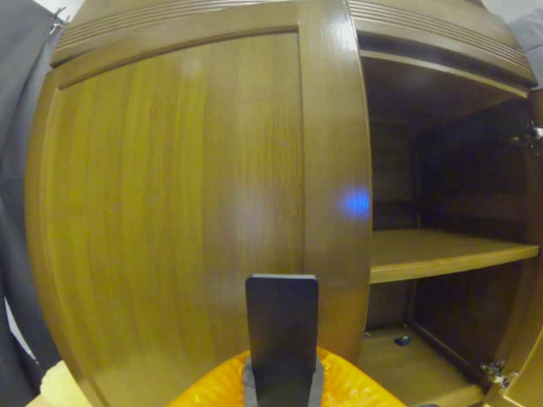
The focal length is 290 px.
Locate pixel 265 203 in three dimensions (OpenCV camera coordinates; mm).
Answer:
(-4, 0, 168)

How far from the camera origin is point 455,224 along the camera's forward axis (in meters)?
0.44

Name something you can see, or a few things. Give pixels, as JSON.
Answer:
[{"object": "wooden shoe cabinet", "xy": [208, 9]}, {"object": "shelf", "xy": [444, 251]}]

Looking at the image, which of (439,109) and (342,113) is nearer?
(342,113)

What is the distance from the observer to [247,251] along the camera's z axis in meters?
0.17

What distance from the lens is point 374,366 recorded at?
16.83 inches

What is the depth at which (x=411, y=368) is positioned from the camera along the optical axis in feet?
1.31

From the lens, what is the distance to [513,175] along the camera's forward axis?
292mm

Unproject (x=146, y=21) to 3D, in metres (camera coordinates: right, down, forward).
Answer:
(-0.127, -0.211, 0.205)

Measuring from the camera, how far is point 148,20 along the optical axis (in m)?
0.20

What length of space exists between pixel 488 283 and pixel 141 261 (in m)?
0.49

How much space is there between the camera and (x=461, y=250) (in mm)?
263

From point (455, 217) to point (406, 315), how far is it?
32.3 centimetres

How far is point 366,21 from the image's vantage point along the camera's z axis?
0.21 m

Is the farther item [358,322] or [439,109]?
[439,109]

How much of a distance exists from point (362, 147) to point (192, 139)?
0.353 feet

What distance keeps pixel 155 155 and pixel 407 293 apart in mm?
646
